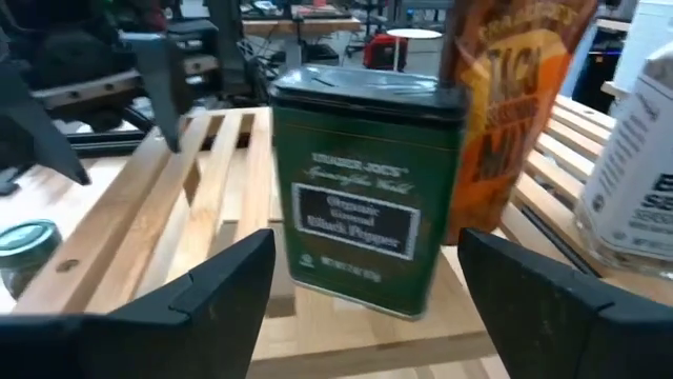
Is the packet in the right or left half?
Right
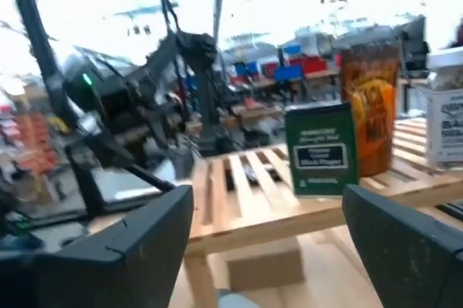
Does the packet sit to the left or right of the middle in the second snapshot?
Right
